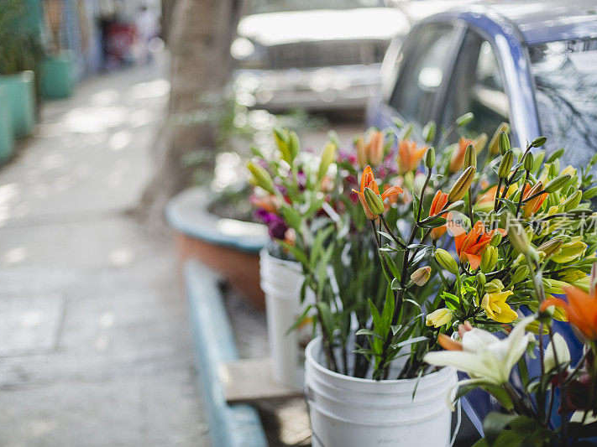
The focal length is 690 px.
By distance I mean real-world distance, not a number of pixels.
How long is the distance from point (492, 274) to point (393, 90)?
2894 millimetres

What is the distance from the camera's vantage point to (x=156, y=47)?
25671 mm

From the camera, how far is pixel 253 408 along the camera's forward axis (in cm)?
267

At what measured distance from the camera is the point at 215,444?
276cm

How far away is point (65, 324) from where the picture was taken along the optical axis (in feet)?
13.2

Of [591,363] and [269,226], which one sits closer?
[591,363]

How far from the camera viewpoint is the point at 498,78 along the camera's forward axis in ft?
9.77

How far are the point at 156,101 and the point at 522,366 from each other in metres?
12.4

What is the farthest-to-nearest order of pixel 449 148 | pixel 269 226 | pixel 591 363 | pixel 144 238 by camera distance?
pixel 144 238 → pixel 269 226 → pixel 449 148 → pixel 591 363

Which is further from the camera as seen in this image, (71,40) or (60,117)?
(71,40)

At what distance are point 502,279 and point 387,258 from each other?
0.82ft

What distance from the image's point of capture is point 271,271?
9.12 feet

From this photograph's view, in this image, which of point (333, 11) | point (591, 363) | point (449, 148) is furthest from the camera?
point (333, 11)

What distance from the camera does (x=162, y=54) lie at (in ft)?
80.1

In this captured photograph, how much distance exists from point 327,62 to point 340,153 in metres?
6.66

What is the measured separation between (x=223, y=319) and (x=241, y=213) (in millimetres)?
1208

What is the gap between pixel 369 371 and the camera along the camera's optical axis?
2079 millimetres

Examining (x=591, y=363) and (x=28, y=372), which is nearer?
(x=591, y=363)

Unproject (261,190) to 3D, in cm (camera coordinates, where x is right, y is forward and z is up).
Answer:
(-13, 239, 11)

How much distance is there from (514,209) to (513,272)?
0.46 feet

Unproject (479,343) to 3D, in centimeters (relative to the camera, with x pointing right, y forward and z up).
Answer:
(30, 115, -20)

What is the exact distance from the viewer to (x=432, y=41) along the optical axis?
3.77 m

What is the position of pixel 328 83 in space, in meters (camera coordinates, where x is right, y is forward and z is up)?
(0.38, 8.57, 1.75)
